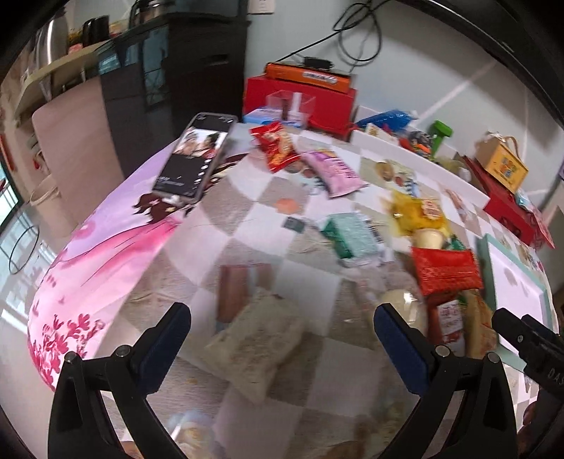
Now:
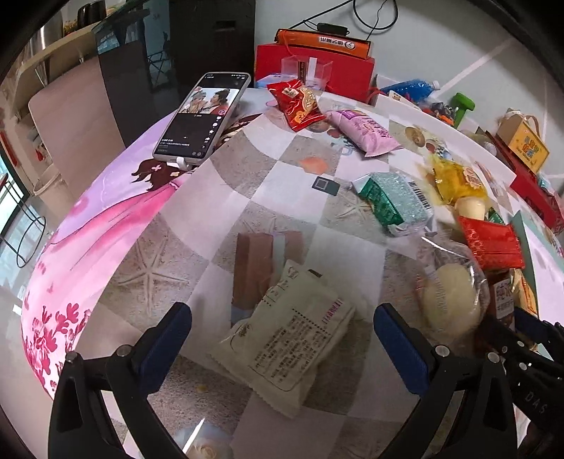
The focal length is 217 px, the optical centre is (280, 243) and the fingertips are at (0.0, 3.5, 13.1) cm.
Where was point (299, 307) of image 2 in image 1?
[264, 322]
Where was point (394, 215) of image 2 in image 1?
[346, 251]
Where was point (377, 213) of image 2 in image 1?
[336, 248]
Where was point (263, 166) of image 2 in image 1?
[243, 207]
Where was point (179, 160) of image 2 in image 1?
[174, 197]
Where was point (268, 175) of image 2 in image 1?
[247, 215]
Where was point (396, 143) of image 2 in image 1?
[362, 182]
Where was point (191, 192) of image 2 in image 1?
[186, 231]
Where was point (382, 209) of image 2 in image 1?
[338, 245]
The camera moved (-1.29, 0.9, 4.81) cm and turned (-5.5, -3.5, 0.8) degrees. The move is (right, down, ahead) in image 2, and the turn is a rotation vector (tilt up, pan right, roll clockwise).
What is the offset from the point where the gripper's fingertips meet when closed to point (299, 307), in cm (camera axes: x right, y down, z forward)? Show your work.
Same point in image 1: (264, 322)
Lens distortion: small
Without the rotation = (264, 322) rotated by (5.5, 3.5, -0.8) degrees = (278, 299)
Shift in x = 278 - 299 = -21 px
Pixels from centre = 278 - 280 = -2 px
Depth = (focal length * move right - pixels from centre * move ahead) / shift = (217 * (-1.29) - (-2) * 4.81) / (-21) = (-279.93 - (-9.62)) / (-21) = -270.31 / (-21) = 12.9 cm
Right of the camera ≈ 1.1 cm
Down from the camera ≈ 4.0 cm
Offset = (right, down, depth) - fingertips = (1.1, 4.0, 12.9) - (0.0, 3.5, 13.1) = (1.1, 0.5, -0.2) cm
Between the fingers? yes
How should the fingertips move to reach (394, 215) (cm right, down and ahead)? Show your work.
Same point in image 1: (346, 251)
Lens distortion: too large to triangulate
Depth ≈ 15.8 cm
Right of the camera ≈ 9.2 cm
Down from the camera ≈ -2.2 cm
Offset = (right, down, depth) - fingertips = (9.2, -2.2, 15.8) - (0.0, 3.5, 13.1) = (9.2, -5.7, 2.7) cm
Between the fingers? no
